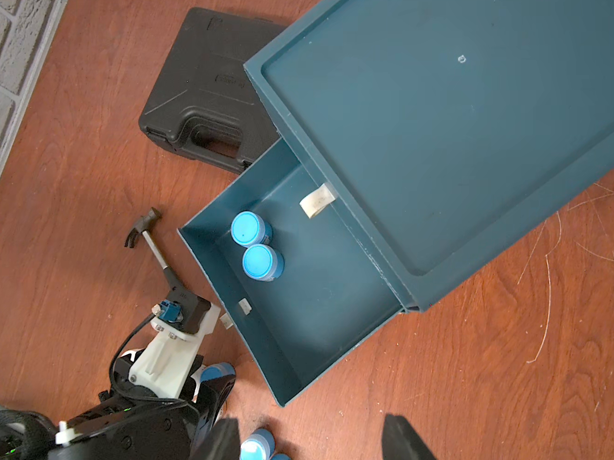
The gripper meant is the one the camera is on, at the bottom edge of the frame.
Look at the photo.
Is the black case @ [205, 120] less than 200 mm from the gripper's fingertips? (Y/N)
N
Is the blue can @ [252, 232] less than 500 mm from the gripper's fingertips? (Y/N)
Y
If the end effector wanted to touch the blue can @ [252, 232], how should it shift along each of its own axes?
69 mm to the left, 33 mm down and 241 mm forward
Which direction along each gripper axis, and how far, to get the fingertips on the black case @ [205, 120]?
145 mm to the left, 60 mm up and 370 mm forward
